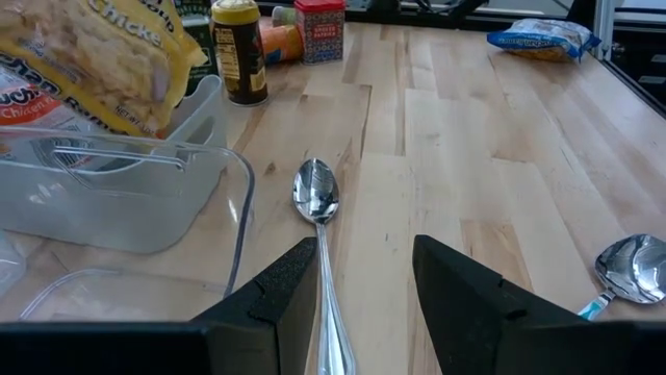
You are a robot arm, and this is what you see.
Estimate the left/right move needed to align the gripper with the spoon near column 315, row 193.
[A] left 0.027 m [B] right 0.027 m
-> A
Report the distance the spoon near column 315, row 193 lies ahead of the fingertips along the gripper's heading.
[A] 0.066 m [B] 0.159 m [C] 0.103 m [D] 0.246 m
-> B
